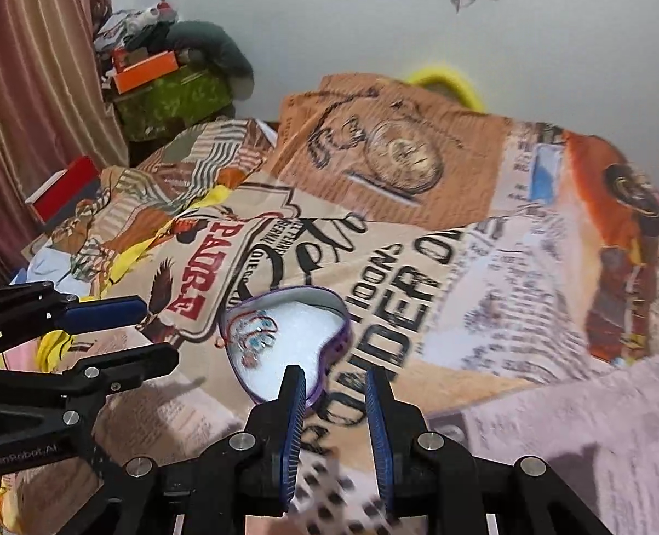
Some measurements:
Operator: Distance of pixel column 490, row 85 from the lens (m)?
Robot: I'd estimate 1.045 metres.
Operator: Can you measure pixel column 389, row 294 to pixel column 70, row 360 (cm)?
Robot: Roughly 39.1 centimetres in a straight line.
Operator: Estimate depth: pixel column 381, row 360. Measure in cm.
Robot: I'd estimate 25.7 centimetres.
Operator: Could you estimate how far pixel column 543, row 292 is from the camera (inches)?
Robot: Roughly 10.6 inches from the viewpoint.
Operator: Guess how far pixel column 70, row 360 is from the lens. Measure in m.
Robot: Its depth is about 0.323 metres.
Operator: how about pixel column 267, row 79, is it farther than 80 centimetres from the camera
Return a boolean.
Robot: True
